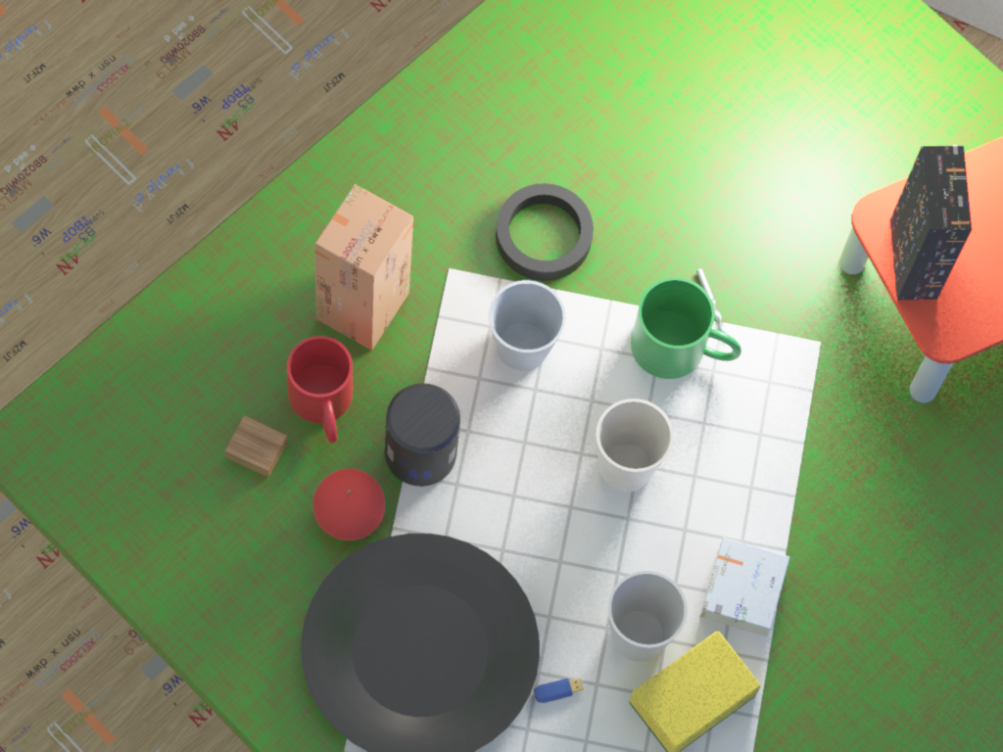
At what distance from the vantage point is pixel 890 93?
318.7 cm

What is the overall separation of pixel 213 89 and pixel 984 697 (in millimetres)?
1483

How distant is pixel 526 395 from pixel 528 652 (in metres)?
0.281

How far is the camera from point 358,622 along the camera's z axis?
2.936 meters

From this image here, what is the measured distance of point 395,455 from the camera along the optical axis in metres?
2.938

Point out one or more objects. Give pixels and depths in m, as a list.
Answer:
- can (421, 434): 2.899 m

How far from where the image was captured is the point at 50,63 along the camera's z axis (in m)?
3.920

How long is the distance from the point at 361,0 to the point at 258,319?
1.030 metres

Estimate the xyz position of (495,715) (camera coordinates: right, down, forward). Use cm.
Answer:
(-0.6, 33.6, 289.9)

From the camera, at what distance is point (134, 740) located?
3596 mm

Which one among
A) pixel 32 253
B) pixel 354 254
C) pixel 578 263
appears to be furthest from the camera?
pixel 32 253

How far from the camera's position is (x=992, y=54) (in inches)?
157.42

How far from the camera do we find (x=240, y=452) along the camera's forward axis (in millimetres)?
2977

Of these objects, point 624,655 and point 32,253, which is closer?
point 624,655

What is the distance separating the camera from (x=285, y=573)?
9.702ft

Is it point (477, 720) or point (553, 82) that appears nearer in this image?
point (477, 720)

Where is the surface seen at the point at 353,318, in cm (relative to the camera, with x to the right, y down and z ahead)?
(-15.2, -5.9, 299.7)

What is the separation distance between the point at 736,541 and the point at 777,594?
6.8cm
